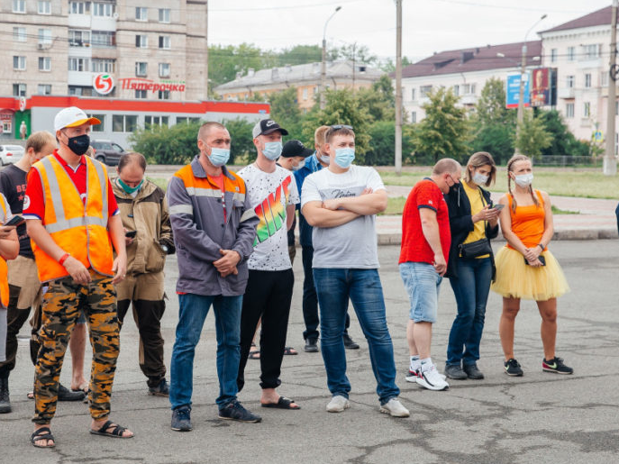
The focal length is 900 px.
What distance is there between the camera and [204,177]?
6.11 meters

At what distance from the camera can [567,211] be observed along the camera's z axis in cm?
2519

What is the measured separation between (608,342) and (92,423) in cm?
560

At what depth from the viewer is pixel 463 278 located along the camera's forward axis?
7.49m

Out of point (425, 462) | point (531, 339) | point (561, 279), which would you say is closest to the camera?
point (425, 462)

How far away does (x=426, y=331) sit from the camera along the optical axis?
23.8 feet

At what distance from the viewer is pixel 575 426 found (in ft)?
20.1

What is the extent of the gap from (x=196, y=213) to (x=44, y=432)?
1.72m

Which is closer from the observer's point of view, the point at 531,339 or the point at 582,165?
the point at 531,339

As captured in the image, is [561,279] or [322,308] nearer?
[322,308]

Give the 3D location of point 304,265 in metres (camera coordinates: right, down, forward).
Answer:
(-0.05, 0.34, 9.22)

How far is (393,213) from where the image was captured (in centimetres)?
2419

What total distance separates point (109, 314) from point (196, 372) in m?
2.20

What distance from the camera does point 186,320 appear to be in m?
6.08

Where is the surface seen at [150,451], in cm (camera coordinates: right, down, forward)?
(-97, 134, 547)

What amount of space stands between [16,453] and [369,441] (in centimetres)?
219

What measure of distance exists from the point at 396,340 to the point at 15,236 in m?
5.04

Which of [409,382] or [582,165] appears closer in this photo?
[409,382]

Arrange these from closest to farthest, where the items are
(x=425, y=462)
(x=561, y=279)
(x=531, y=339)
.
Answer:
1. (x=425, y=462)
2. (x=561, y=279)
3. (x=531, y=339)

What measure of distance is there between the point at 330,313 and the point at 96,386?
5.86ft

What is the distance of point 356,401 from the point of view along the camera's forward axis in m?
6.83

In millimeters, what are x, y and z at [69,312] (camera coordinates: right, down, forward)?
(-1482, 497, 5489)

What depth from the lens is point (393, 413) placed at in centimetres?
637
